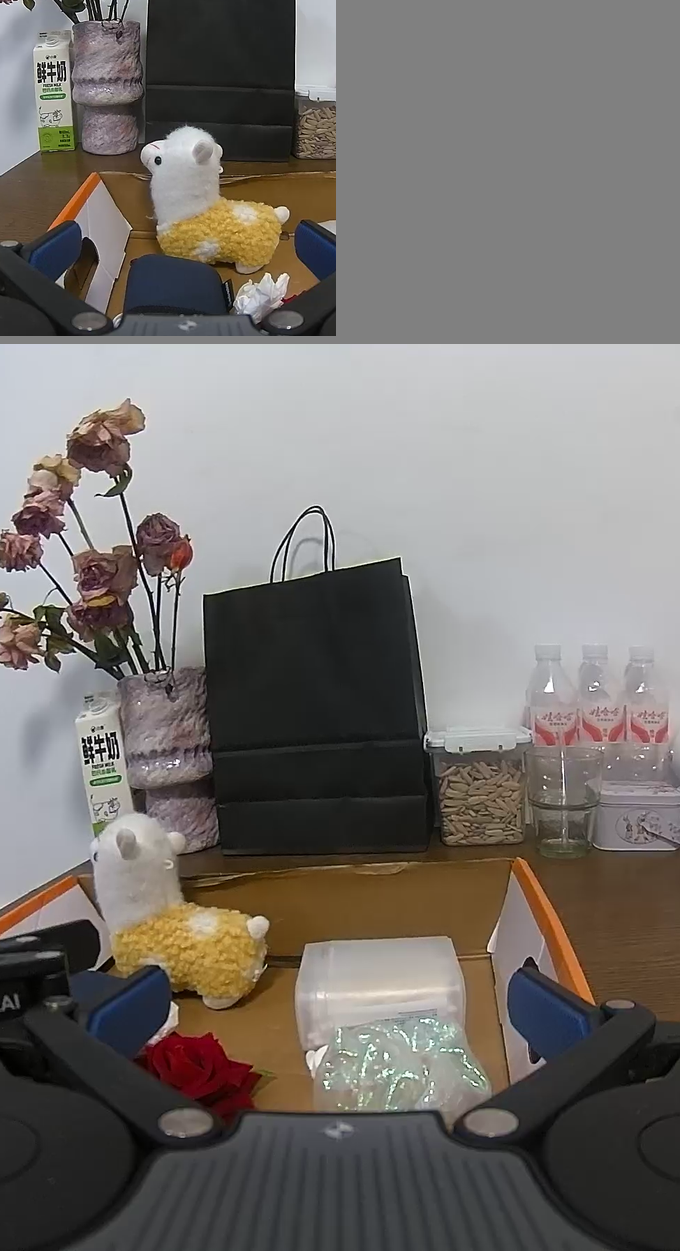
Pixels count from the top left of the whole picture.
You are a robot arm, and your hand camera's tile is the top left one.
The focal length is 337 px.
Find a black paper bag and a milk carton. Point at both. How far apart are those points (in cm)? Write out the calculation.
Black paper bag: pixel (221, 64), depth ≈ 55.1 cm
Milk carton: pixel (55, 96), depth ≈ 60.0 cm
Difference in the image plane ≈ 31.1 cm
Depth difference = 60.0 − 55.1 = 4.9 cm
Straight-line distance = √(difference in the image plane² + depth difference²) = √(31.1² + 4.9²) = 31.5 cm
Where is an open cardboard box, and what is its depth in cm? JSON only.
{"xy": [84, 204], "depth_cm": 26.1}
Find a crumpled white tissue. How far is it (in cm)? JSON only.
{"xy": [261, 291], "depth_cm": 18.8}
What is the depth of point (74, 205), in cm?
24.4
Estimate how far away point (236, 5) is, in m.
0.53
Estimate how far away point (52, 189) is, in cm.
44.8
